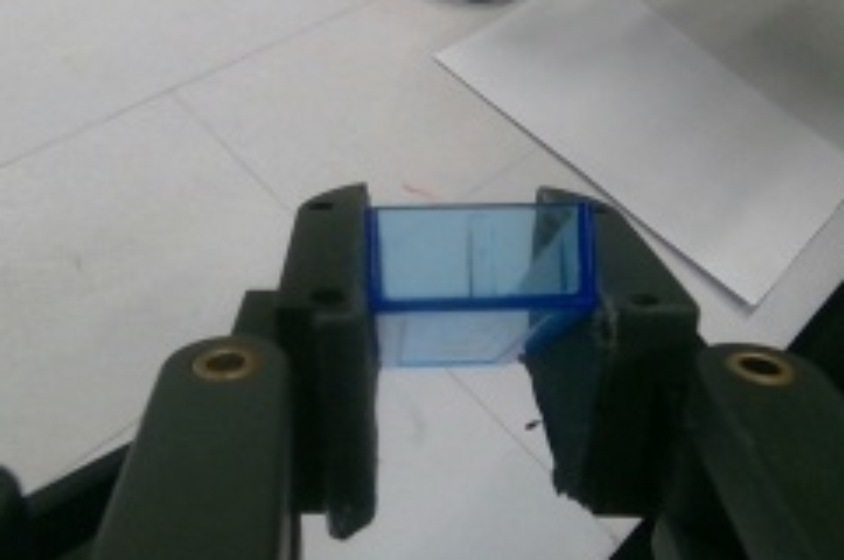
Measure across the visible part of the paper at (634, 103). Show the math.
Actual size ≈ 14.4 cm
Endpoints: (517, 11), (806, 238)
Size in the image = √((806 - 517)² + (238 - 11)²) = 367 px
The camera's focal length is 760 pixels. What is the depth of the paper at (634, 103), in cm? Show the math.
Distance from the camera = focal length × actual size / size in the image = 760 × 14.4 / 367 = 29.8 cm
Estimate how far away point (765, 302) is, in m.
0.258
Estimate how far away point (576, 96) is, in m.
0.292
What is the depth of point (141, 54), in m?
0.259
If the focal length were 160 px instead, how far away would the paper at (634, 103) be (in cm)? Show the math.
Distance from the camera = focal length × actual size / size in the image = 160 × 14.4 / 367 = 6.3 cm
